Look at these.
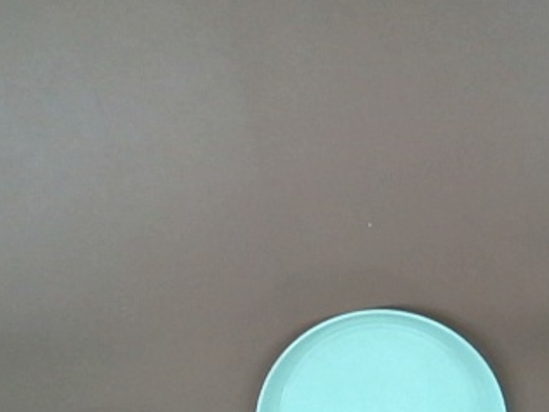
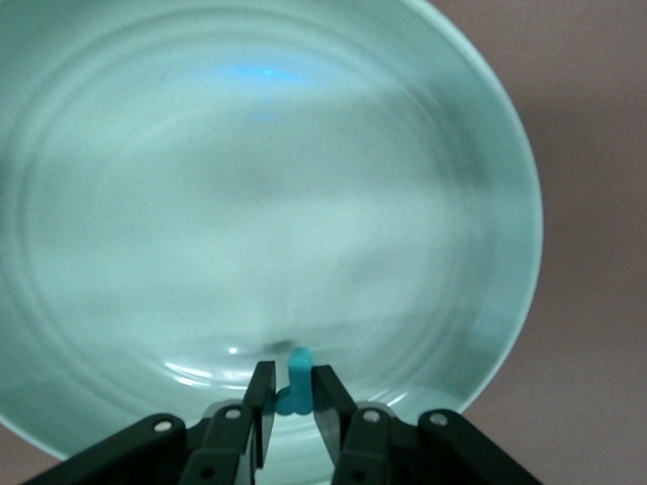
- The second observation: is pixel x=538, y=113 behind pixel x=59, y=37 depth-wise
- yep
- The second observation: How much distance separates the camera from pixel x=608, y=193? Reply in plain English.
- 150 mm.
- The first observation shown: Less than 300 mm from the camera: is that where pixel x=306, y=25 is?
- nope
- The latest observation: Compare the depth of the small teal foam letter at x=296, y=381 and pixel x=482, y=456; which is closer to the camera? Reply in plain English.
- pixel x=482, y=456
